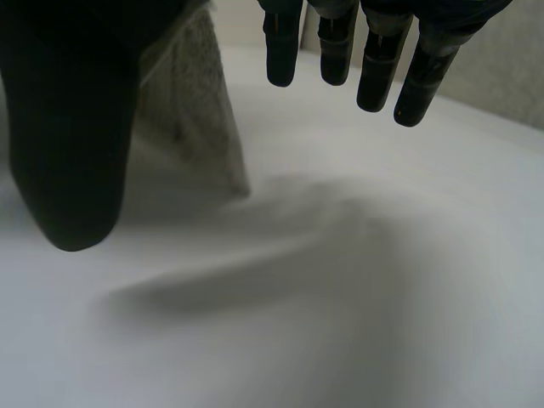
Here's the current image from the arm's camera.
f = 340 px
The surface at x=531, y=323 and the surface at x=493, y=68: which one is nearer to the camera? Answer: The surface at x=531, y=323, by the look of it.
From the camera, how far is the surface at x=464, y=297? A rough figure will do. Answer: Somewhere near 153 mm.
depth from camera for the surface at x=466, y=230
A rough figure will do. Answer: Close to 200 mm.
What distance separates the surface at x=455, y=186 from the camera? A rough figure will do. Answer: Roughly 254 mm from the viewpoint.
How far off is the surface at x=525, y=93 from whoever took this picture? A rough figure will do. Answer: That's 522 mm.
